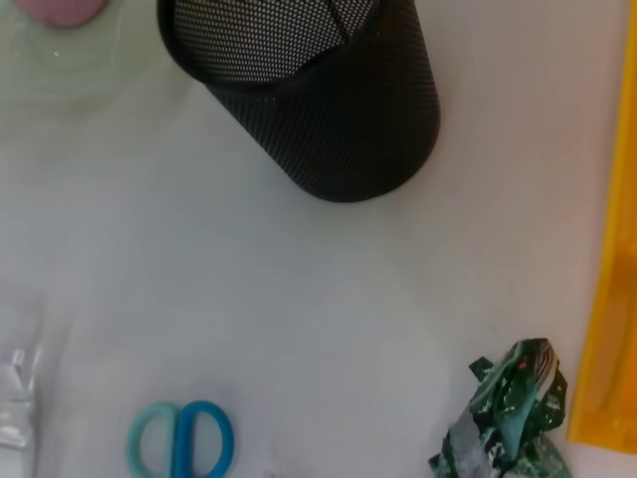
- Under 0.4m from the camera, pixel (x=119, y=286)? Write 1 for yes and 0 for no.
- 1
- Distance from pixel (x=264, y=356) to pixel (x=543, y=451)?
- 0.118m
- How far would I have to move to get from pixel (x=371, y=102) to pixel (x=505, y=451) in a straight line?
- 0.128m
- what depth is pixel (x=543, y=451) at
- 0.210m
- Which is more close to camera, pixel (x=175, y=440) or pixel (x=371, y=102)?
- pixel (x=371, y=102)
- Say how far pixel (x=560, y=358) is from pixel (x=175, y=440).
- 0.163m
